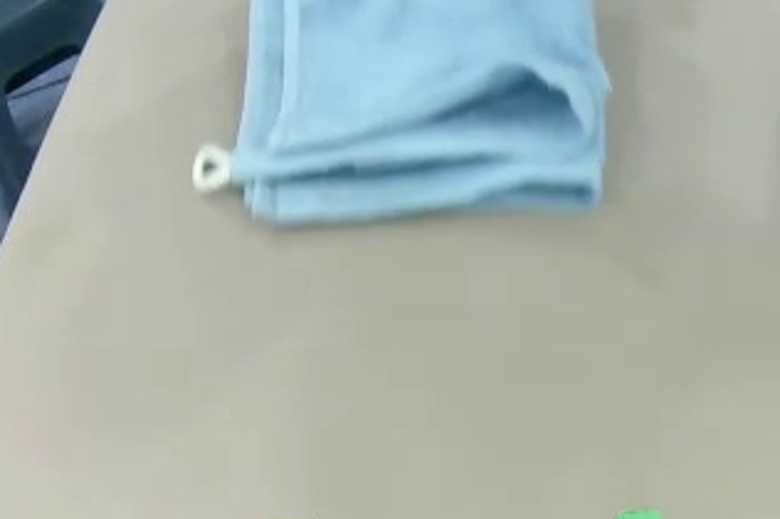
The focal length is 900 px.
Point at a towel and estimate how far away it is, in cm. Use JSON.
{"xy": [425, 75], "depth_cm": 39.9}
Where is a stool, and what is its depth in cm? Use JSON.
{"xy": [13, 11], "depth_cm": 121.8}
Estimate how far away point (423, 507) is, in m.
0.342
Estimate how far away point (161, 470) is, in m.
0.351
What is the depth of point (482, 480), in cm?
34.7
